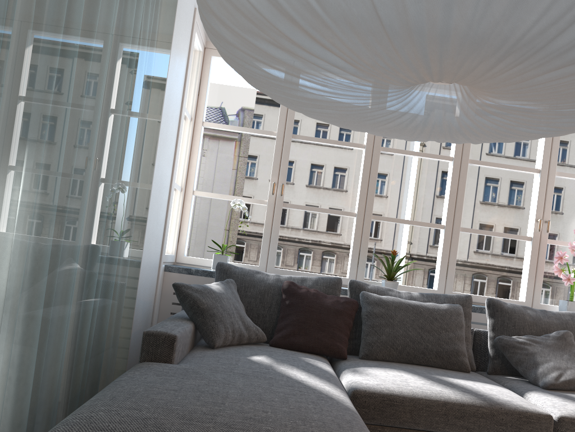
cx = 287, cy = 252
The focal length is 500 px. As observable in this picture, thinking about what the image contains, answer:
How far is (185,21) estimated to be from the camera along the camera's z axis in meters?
3.08

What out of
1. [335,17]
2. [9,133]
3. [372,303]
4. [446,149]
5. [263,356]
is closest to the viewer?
[335,17]

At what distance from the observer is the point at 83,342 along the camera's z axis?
81.1 inches

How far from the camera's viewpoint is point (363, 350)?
2.89 metres

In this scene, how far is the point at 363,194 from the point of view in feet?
12.5

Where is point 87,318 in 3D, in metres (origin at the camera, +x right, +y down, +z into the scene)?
(-0.83, 0.27, 2.07)

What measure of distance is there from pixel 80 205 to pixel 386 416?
1.57m

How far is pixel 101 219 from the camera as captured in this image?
2077 millimetres

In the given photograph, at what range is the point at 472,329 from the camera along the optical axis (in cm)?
328

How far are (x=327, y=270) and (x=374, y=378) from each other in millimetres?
56170

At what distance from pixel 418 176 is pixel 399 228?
20.1 ft

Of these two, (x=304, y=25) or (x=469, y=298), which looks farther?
(x=469, y=298)

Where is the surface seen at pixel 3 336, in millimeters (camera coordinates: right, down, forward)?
(-810, 236, 1417)

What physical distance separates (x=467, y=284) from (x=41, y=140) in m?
52.7

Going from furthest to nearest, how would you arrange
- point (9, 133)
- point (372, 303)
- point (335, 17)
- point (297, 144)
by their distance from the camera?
point (297, 144), point (372, 303), point (9, 133), point (335, 17)

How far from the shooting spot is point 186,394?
1.70m

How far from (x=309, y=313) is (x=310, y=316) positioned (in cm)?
3

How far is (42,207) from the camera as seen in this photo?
155cm

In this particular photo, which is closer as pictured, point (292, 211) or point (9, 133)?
point (9, 133)

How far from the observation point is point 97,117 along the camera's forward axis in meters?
1.89

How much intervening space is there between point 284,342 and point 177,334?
0.80m

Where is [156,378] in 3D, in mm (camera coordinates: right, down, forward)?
(-493, 469, 1867)

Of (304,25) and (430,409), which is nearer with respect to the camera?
(304,25)
